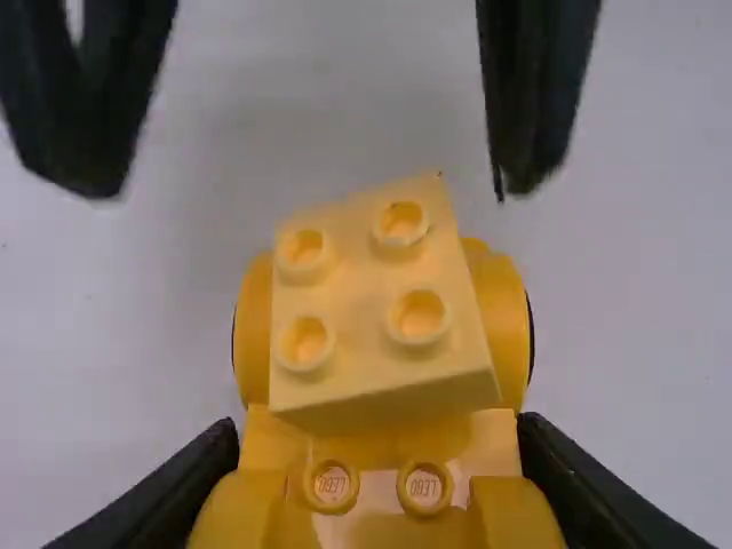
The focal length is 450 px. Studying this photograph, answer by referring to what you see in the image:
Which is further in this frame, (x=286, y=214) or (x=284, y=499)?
(x=286, y=214)

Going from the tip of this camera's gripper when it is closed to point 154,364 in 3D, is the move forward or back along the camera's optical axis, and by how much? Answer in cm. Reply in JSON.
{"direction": "forward", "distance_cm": 1.9}

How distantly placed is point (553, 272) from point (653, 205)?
0.04 meters

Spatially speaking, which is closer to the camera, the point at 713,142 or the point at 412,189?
the point at 412,189

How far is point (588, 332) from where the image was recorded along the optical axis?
0.383 ft

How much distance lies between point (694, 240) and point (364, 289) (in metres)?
0.12

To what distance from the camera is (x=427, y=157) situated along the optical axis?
14.9 cm

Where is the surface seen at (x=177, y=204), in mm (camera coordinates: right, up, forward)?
(-63, 24, 141)

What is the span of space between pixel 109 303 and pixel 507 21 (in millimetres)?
119

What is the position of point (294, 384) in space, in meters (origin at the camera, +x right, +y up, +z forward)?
(-0.012, -0.015, 0.064)

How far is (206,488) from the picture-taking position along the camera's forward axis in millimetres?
70

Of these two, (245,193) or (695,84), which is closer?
(245,193)

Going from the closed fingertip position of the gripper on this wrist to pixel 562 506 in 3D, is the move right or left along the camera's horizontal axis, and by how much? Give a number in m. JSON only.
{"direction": "right", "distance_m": 0.024}

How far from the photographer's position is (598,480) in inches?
2.53

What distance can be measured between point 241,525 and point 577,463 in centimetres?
5.2

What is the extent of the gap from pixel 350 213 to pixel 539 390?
0.07 meters

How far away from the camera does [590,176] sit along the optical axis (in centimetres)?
14.4

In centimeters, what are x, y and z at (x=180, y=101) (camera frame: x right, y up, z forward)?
(-7.4, 6.7, 16.7)

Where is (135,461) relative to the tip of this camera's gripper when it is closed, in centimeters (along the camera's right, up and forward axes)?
(-5.6, -0.8, 0.7)

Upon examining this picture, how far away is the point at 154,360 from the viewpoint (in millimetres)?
115

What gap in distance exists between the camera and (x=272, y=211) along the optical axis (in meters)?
0.14

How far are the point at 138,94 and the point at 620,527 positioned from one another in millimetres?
93

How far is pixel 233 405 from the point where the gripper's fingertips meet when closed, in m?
0.04

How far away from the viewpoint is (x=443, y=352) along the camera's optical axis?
6.1 cm

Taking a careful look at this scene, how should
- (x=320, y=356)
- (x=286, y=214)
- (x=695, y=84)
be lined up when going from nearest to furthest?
(x=320, y=356) → (x=286, y=214) → (x=695, y=84)

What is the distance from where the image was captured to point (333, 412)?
66mm

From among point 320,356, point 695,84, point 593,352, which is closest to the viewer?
point 320,356
